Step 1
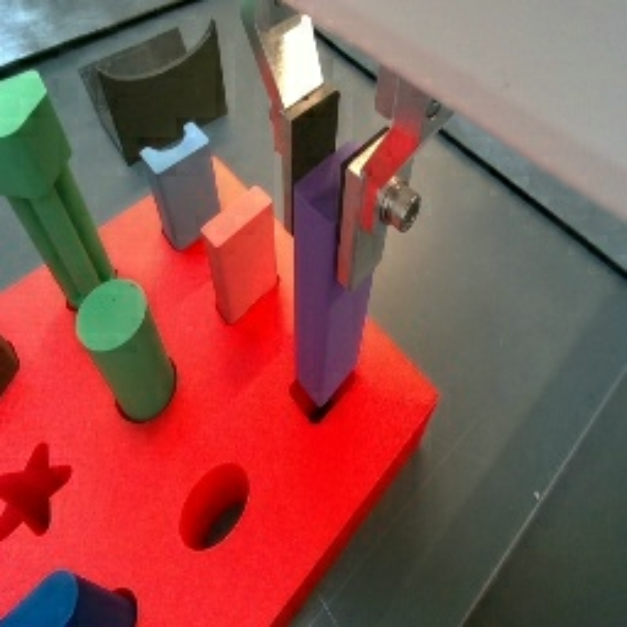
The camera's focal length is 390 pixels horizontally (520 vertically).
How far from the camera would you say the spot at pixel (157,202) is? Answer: 25.2 cm
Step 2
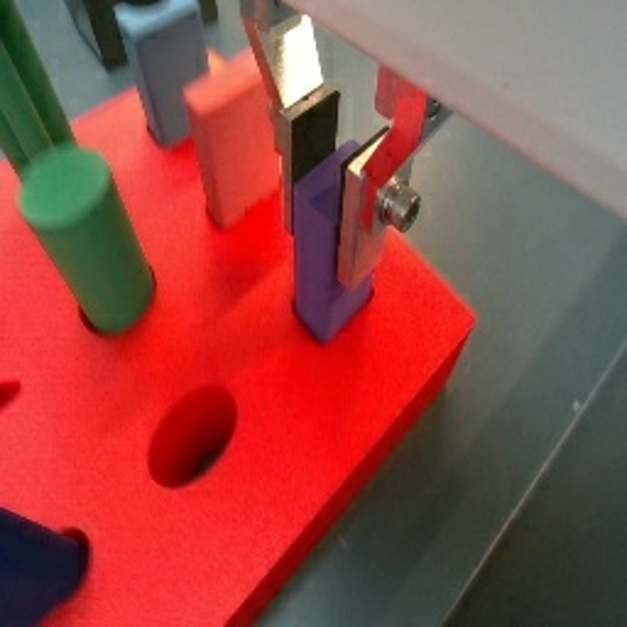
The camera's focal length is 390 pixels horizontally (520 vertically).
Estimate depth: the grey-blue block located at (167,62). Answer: 21.0 cm
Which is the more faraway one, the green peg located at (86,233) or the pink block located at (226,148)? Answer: the pink block
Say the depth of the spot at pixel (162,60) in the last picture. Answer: 20.7 cm
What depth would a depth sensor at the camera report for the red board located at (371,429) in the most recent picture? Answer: 15.7 cm
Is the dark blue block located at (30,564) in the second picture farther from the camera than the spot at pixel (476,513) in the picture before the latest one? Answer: no
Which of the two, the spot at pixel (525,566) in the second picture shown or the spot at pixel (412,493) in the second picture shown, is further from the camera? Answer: the spot at pixel (412,493) in the second picture shown
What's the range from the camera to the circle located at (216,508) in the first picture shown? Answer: 21.7 cm
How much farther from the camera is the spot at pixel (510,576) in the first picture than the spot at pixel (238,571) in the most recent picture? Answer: 7.6 cm
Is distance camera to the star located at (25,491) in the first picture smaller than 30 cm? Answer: yes
